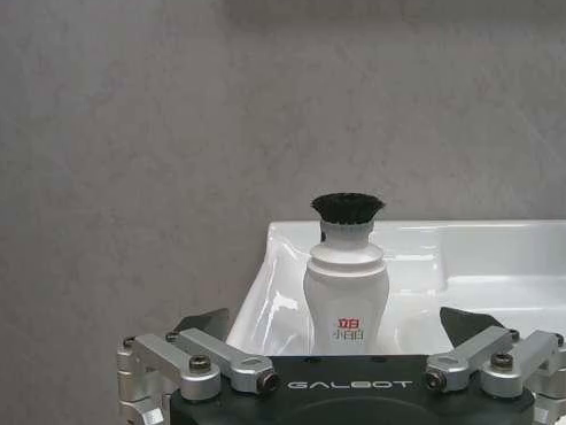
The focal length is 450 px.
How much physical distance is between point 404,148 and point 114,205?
38.4 centimetres

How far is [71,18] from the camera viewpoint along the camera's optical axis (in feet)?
1.87

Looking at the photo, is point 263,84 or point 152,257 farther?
point 152,257

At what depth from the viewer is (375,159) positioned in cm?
56.8

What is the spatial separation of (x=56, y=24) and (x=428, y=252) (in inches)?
21.18

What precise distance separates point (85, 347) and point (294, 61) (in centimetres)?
48.1

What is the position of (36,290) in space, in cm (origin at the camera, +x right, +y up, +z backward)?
(-33.6, -10.6, -63.3)

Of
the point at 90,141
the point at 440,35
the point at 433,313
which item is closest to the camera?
the point at 433,313

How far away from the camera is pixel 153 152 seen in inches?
23.20

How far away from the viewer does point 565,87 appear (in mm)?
537

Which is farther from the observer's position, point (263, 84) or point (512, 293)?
point (263, 84)

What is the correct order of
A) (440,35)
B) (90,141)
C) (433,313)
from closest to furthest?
(433,313)
(440,35)
(90,141)

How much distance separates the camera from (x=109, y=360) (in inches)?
25.42

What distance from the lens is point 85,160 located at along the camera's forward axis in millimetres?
598

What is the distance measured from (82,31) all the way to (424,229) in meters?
0.49

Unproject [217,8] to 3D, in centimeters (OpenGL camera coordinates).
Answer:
(-7.9, 24.8, -55.3)

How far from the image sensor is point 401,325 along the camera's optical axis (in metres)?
0.44

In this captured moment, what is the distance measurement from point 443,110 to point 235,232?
307 mm

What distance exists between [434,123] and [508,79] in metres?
0.10

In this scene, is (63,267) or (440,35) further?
(63,267)

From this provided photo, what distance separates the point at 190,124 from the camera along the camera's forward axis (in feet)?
1.90

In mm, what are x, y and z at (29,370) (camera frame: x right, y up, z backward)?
(-357, -223, -655)

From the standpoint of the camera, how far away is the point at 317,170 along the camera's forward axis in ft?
1.89
